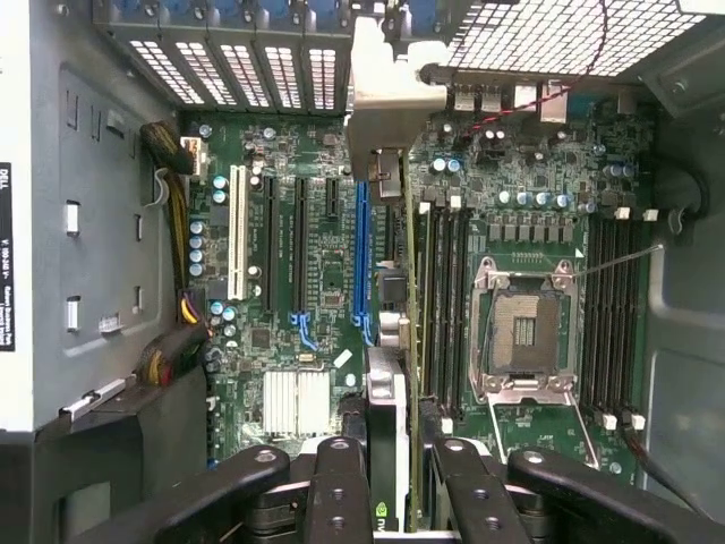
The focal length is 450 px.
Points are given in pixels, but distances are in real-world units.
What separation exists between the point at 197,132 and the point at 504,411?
0.935 ft

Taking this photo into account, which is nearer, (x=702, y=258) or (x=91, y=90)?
(x=91, y=90)

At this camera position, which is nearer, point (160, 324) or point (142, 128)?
point (142, 128)

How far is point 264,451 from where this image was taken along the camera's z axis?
0.332 ft

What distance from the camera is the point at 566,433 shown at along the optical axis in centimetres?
31.9

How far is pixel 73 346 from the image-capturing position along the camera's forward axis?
0.587 ft

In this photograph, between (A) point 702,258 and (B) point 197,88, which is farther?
(A) point 702,258

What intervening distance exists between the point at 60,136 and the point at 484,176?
0.244 m

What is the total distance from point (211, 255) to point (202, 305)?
34mm

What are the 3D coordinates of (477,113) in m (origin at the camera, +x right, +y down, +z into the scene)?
(0.078, -0.109, 0.297)

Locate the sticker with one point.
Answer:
(6, 261)

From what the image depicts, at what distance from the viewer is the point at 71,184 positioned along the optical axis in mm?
176

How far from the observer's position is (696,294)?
0.924 feet

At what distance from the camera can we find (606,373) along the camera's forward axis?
0.318 m

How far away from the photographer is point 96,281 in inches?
7.73

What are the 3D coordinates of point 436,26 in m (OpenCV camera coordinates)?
(0.033, -0.109, 0.193)

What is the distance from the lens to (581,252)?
0.315 m

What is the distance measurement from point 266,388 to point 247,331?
40 mm
